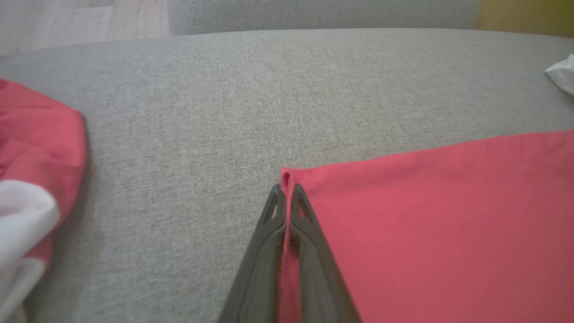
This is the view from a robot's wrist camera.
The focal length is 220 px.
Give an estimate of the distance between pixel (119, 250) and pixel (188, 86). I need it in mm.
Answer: Approximately 101 mm.
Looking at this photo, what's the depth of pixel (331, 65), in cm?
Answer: It's roughly 16.3 cm from the lens.
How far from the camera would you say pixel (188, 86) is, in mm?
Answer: Maybe 140 mm.
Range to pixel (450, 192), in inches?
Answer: It's about 4.6 in away.
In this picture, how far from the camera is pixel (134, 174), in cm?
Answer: Depth: 10.8 cm.
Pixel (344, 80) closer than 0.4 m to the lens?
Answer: yes
